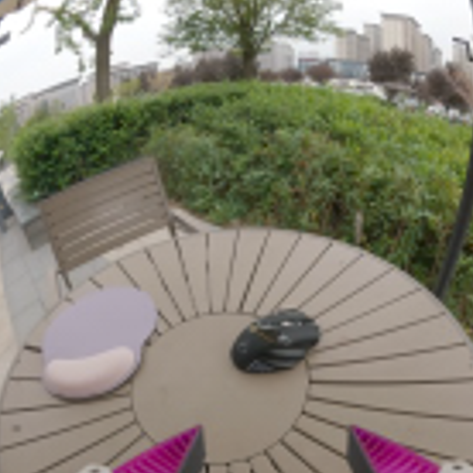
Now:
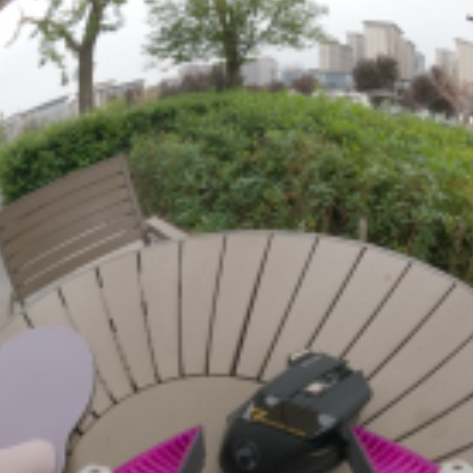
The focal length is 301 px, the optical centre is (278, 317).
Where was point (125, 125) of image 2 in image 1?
[142, 114]
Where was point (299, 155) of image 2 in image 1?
[305, 153]
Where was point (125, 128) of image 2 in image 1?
[142, 117]
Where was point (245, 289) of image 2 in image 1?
[249, 267]
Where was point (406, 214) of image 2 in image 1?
[396, 211]
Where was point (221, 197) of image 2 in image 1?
[233, 186]
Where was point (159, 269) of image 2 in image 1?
[193, 252]
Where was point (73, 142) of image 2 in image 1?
[94, 129]
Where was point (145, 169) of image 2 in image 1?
[163, 158]
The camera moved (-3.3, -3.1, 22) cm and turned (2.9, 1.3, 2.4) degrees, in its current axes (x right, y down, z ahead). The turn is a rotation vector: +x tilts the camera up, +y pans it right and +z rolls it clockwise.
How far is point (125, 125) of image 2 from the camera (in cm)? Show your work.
Match in image 1: (142, 114)
Lens distortion: too large to triangulate
Estimated depth ≈ 251.1 cm
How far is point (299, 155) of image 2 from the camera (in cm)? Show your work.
Match in image 1: (305, 153)
Lens distortion: too large to triangulate
Estimated depth ≈ 163.0 cm
